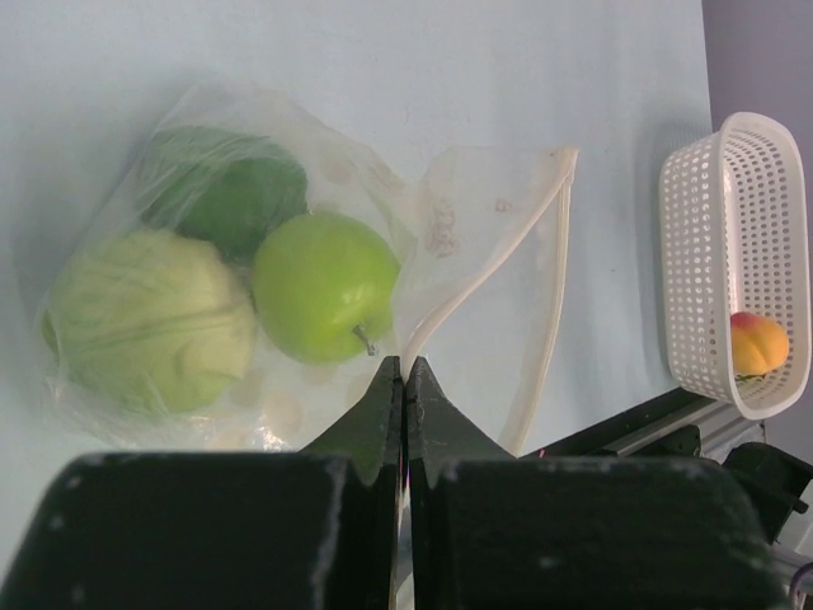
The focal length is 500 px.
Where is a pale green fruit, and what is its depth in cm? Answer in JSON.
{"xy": [146, 319], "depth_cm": 23.3}
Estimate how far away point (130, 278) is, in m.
0.235
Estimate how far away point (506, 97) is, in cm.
47.1
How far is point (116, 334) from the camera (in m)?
0.233
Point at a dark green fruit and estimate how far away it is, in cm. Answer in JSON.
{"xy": [235, 191], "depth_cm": 30.5}
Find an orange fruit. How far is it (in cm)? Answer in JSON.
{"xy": [759, 345], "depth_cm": 63.5}
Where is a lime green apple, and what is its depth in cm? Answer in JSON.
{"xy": [324, 286], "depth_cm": 27.3}
